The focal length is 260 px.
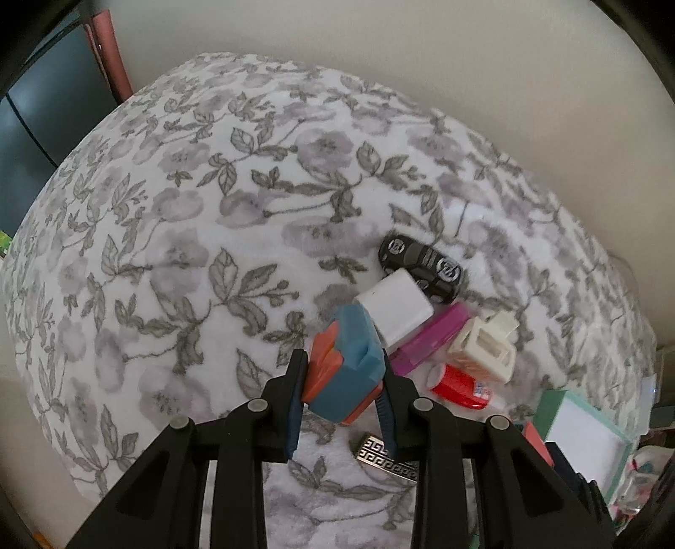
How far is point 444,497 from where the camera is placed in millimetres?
42

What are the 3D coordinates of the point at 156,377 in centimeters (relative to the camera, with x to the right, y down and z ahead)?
(-14.8, 7.1, 16.6)

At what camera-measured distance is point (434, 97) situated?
29.7cm

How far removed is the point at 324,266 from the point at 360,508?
199 mm

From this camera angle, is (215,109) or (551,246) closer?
(551,246)

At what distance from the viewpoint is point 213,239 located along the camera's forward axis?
0.198 meters

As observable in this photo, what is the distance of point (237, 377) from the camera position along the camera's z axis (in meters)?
0.174

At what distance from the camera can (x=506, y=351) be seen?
0.171 meters

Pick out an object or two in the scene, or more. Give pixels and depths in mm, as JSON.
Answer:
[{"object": "orange-blue toy", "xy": [344, 368], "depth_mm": 86}, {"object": "floral bed", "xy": [169, 254], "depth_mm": 195}]

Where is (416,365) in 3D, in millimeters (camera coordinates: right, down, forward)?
(58, 55, 179)

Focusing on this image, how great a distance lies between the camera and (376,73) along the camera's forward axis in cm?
30.9

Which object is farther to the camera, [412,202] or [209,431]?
[412,202]

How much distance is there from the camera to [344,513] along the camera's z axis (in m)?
0.146

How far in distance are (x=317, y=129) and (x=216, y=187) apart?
0.135 m

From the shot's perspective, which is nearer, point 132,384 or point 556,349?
point 132,384

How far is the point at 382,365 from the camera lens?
0.295 feet

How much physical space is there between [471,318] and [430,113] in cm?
28.8

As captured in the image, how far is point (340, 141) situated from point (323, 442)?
0.290m
